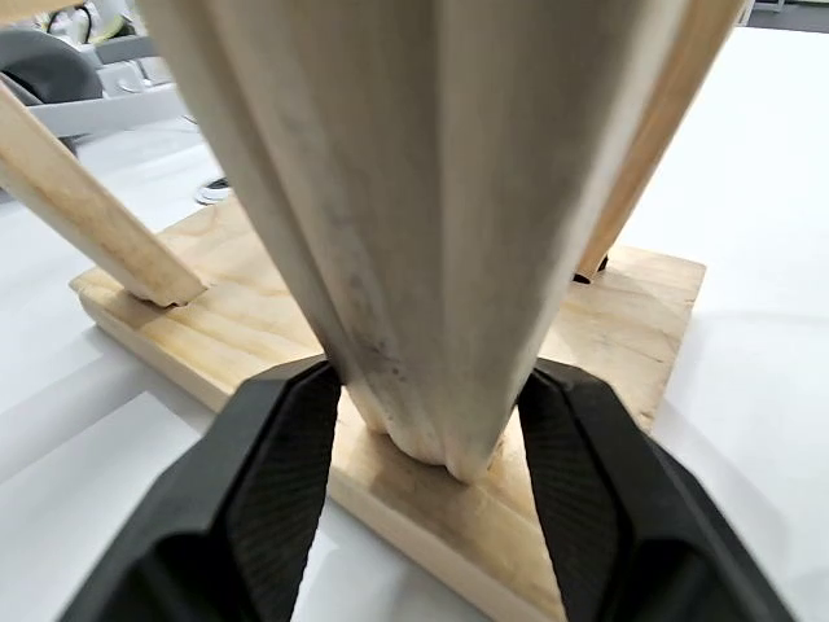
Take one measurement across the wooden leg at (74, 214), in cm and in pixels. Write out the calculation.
True size ≈ 2.2 cm
Edges: (58, 231), (102, 187)
Size in the image = sqrt((102 - 58)^2 + (231 - 187)^2) = 62 px
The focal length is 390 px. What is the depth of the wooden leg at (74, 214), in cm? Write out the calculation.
Depth = focal length * true size / size in the image = 390 * 2.2 / 62 = 13.8 cm
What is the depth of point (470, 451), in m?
0.089
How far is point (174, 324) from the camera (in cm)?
15.8
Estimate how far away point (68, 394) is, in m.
0.169
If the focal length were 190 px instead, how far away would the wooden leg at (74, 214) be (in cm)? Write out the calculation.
Depth = focal length * true size / size in the image = 190 * 2.2 / 62 = 6.7 cm
